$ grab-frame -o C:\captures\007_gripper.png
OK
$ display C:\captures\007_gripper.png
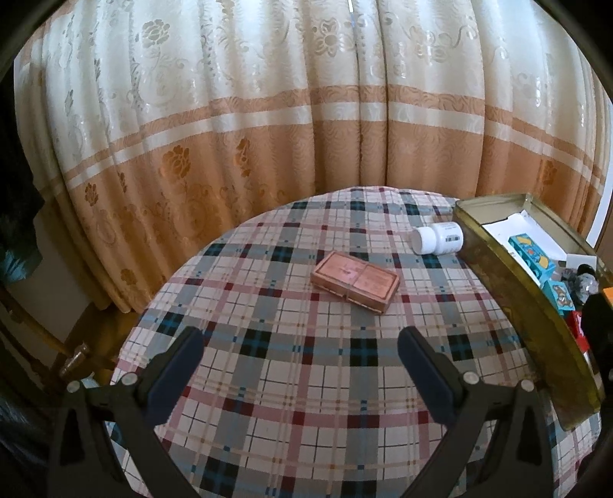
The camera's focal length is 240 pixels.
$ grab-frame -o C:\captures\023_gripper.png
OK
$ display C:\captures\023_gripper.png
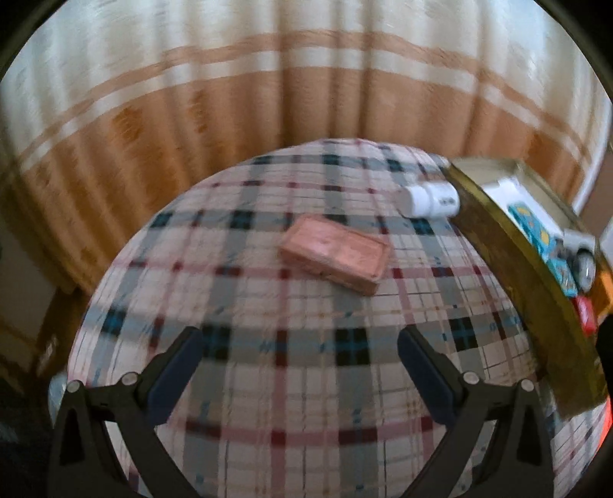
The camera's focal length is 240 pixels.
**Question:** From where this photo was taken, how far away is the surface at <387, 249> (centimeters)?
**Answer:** 15.8 centimetres

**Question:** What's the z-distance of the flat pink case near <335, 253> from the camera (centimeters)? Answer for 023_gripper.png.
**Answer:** 15.4 centimetres

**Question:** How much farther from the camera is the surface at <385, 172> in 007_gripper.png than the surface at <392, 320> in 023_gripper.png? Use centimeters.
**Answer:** 24.9 centimetres

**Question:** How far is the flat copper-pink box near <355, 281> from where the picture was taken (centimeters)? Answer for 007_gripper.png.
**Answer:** 19.5 centimetres

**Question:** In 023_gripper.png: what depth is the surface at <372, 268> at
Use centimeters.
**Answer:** 14.6 centimetres

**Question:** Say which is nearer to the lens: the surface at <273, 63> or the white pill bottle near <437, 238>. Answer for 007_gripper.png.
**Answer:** the white pill bottle near <437, 238>

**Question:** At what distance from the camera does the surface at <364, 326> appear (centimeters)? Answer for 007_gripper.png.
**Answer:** 17.8 centimetres

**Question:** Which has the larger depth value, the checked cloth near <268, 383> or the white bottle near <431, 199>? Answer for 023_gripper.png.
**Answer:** the white bottle

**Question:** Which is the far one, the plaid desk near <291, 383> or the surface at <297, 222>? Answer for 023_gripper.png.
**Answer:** the surface at <297, 222>

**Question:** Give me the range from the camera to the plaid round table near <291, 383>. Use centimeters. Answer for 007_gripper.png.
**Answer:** 14.7 centimetres

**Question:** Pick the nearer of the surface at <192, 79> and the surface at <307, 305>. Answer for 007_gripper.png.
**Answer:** the surface at <307, 305>

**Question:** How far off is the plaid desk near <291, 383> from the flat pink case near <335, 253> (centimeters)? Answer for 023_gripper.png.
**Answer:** 8.6 centimetres

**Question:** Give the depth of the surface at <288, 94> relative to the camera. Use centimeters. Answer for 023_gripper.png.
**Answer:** 30.6 centimetres

